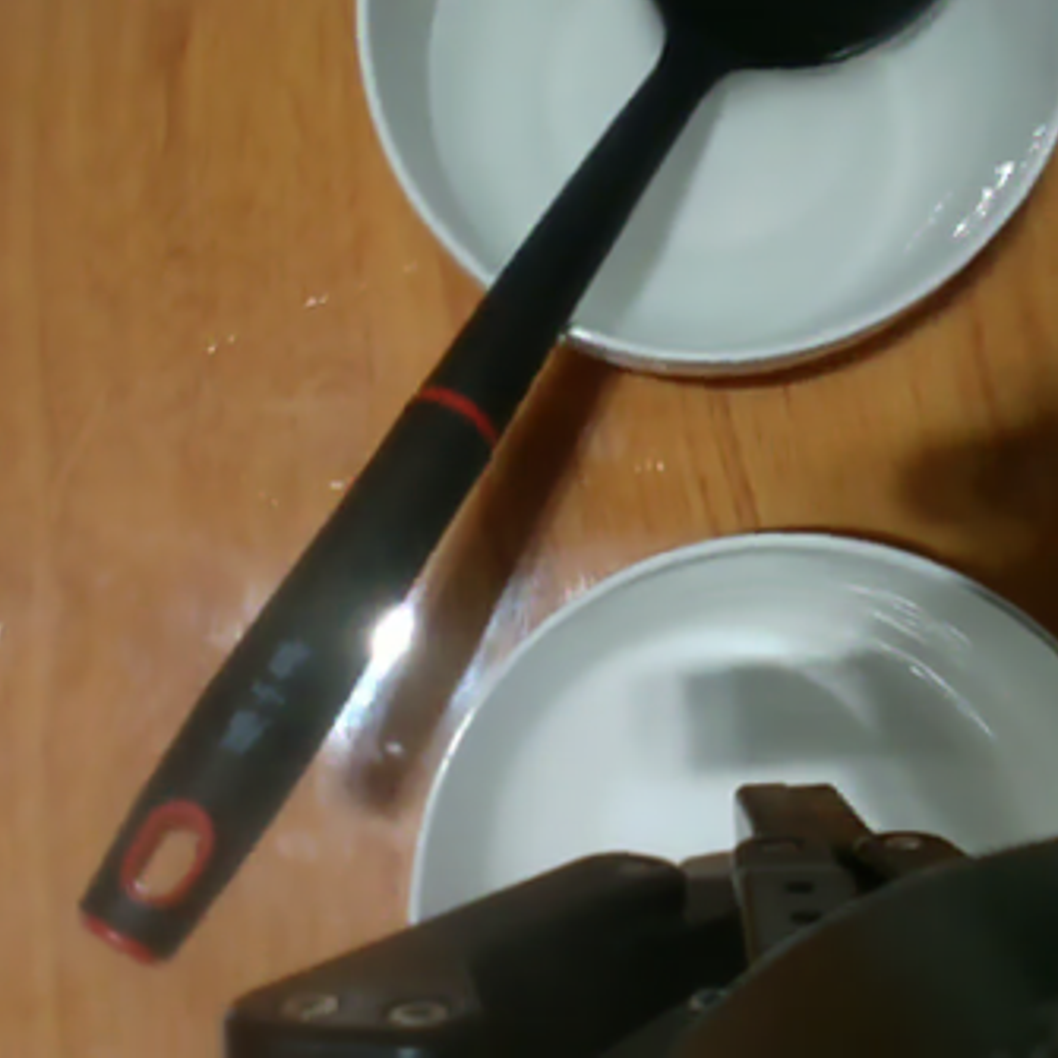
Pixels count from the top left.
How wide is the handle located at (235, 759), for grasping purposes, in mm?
Around 22 mm across.

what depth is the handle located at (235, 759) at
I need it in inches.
I'd estimate 10.8 in.

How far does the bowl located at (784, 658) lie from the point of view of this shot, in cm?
Roughly 40.5 cm.

